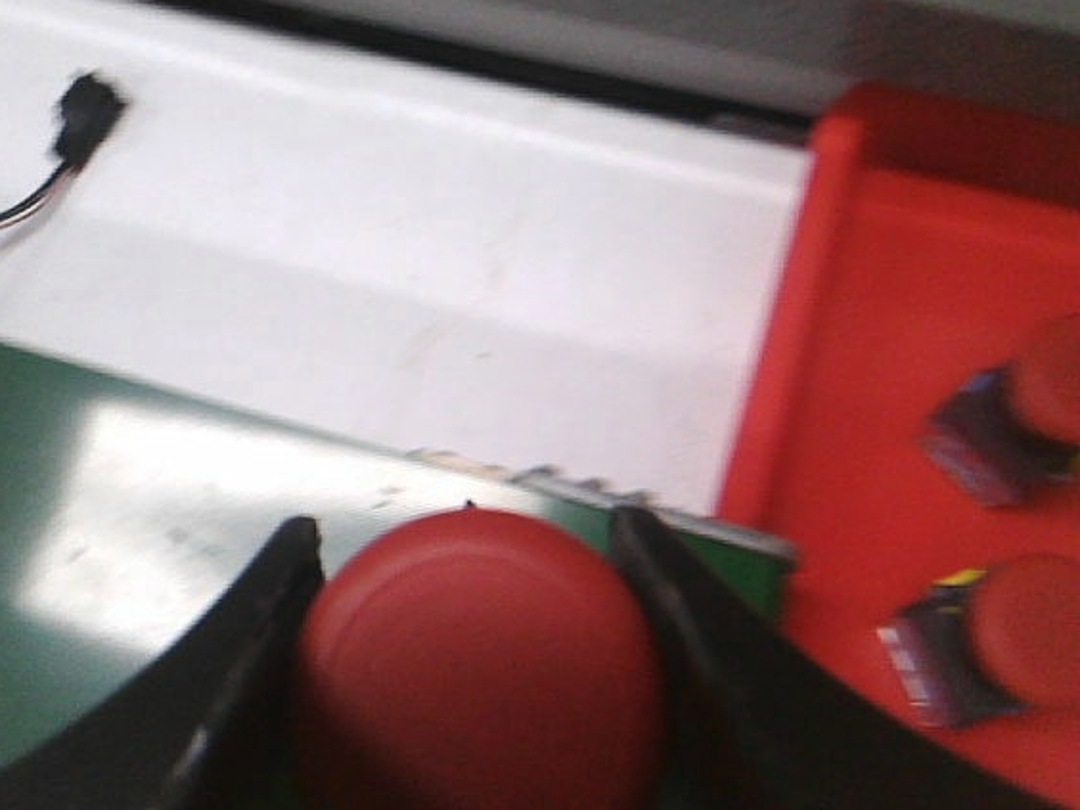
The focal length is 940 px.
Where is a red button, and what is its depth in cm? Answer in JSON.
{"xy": [477, 665], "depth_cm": 8.8}
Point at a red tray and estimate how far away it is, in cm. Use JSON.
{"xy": [937, 240], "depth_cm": 35.3}
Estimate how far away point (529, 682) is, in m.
0.09
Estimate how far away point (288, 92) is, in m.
0.41
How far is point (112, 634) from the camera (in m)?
0.26
